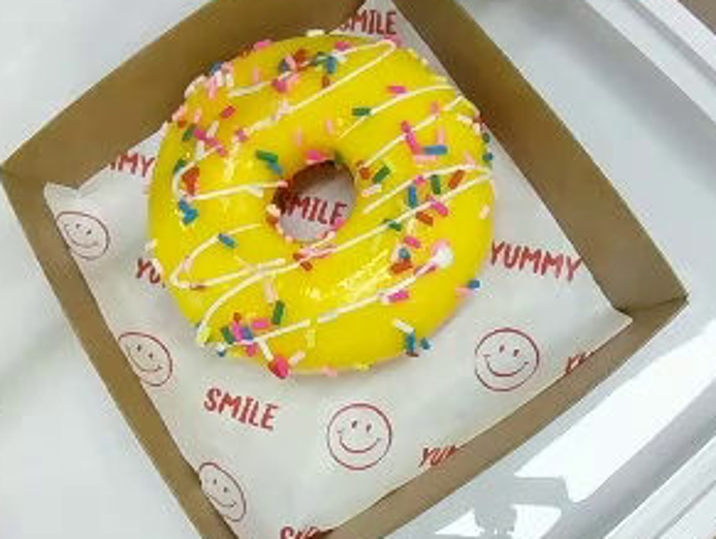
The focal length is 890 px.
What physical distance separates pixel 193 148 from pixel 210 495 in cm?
9.4

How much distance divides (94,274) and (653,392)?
164mm

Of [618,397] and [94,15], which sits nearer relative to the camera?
[618,397]

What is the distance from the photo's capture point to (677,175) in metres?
0.240

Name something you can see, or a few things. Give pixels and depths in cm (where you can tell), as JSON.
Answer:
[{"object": "open paper box", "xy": [360, 446], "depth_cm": 23.7}, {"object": "yellow donut", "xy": [323, 203]}]

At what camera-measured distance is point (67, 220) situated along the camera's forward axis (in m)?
0.262

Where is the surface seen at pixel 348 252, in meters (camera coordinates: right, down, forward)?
(-0.002, -0.004, 0.214)

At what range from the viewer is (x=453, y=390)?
23.8 centimetres

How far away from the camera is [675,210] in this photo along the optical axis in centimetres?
23.8

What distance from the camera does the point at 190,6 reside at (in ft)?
0.905

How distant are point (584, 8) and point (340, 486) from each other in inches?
5.94

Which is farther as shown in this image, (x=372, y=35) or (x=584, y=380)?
(x=372, y=35)

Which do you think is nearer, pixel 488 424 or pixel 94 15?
pixel 488 424

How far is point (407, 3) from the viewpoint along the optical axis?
0.823ft

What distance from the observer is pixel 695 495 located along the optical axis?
20.5cm

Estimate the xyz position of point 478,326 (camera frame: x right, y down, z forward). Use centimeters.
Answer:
(3.3, 1.5, 24.1)

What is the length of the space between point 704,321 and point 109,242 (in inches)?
6.78

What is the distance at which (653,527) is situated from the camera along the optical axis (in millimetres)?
205
